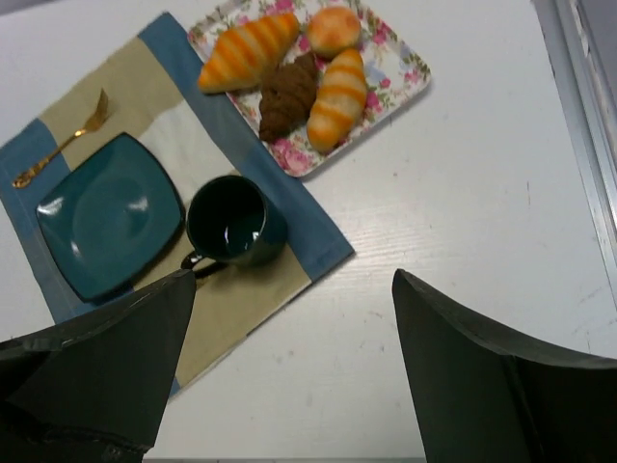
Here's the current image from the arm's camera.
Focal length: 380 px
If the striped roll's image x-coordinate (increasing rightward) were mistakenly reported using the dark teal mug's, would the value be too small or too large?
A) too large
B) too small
B) too small
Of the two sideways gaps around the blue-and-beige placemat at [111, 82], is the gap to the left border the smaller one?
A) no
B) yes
B) yes
